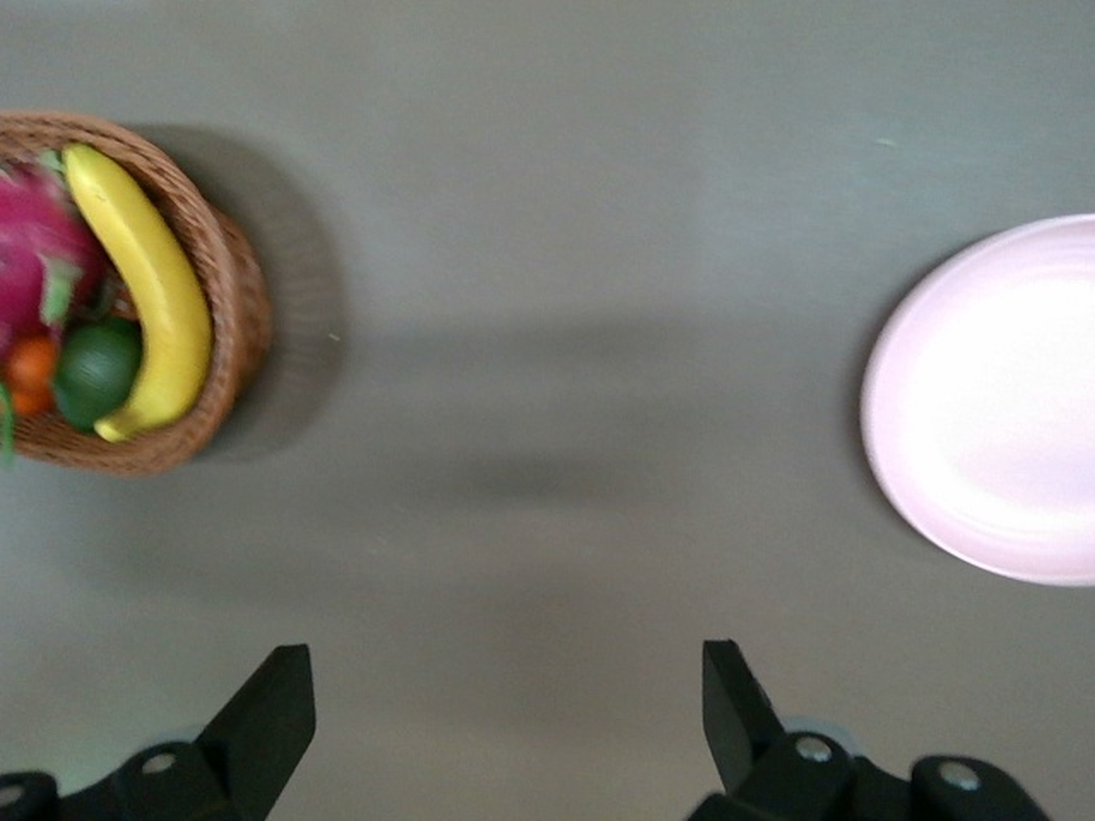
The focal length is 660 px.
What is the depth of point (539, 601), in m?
0.479
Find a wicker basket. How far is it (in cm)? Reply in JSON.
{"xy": [218, 248], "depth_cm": 41.0}
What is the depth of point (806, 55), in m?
0.361
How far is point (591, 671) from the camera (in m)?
0.481
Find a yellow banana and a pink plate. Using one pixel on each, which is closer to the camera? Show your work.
Yellow banana: at (124, 218), depth ≈ 43.1 cm
Pink plate: at (979, 389), depth ≈ 36.4 cm
Comparison: 36.4 < 43.1
Answer: pink plate
